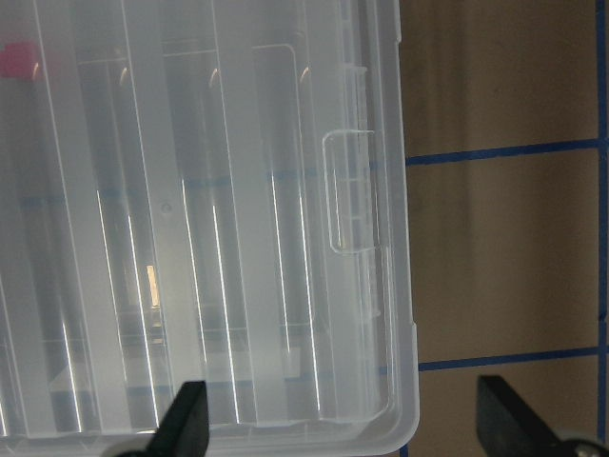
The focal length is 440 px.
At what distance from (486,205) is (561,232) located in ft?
0.301

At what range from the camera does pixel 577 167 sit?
1.587 ft

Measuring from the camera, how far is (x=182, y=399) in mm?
132

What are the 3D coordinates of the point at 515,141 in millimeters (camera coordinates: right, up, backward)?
(227, 95, -480)

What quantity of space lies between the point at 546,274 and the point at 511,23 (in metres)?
0.277

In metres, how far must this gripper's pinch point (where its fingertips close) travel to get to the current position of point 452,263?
0.375

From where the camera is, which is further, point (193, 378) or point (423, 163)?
point (423, 163)

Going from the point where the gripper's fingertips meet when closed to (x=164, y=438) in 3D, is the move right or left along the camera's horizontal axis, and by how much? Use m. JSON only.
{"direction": "left", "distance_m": 0.048}

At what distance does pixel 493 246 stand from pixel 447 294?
0.245ft

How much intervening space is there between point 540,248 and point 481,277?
0.239 feet

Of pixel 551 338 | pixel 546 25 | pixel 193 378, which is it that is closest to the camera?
pixel 193 378

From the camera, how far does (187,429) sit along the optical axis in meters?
0.122

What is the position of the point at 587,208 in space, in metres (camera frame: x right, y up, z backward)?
(0.313, 0.023, -0.491)

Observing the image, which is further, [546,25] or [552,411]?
[552,411]

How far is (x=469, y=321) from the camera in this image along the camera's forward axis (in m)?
0.512

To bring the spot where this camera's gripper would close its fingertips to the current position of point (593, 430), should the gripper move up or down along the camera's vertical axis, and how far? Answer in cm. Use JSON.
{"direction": "down", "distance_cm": 18.8}

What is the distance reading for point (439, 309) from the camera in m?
0.510

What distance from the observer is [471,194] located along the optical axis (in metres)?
0.489

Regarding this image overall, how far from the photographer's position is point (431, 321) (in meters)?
0.512

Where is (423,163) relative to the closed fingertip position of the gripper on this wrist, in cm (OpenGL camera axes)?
(11.7, 12.9, -32.4)

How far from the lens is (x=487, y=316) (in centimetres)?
51.1

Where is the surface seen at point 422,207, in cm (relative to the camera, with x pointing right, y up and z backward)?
(12.8, 2.4, -49.2)

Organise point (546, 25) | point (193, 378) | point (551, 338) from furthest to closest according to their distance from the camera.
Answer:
point (551, 338) > point (546, 25) > point (193, 378)

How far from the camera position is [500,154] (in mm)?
482

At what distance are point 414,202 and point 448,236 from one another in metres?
0.055

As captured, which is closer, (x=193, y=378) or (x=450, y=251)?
(x=193, y=378)

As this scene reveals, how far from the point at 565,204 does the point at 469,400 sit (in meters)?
0.252
